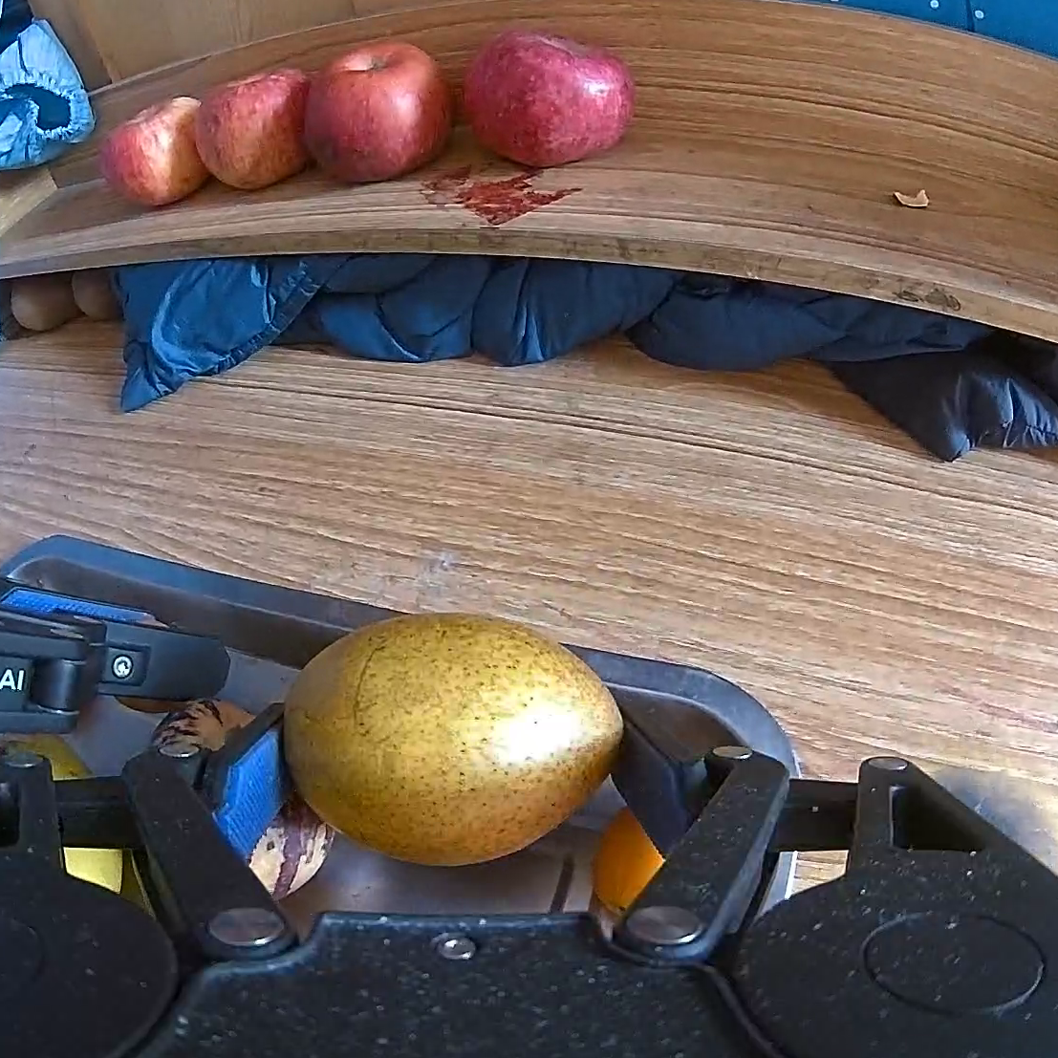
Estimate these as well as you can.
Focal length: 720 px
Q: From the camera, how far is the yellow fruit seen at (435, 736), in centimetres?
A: Roughly 11.4 cm
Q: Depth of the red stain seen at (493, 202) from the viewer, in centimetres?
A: Roughly 25.6 cm
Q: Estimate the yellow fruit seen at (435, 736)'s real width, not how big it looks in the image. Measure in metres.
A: Roughly 0.060 m
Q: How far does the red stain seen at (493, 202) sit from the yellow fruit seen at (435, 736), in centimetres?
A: Roughly 21.9 cm
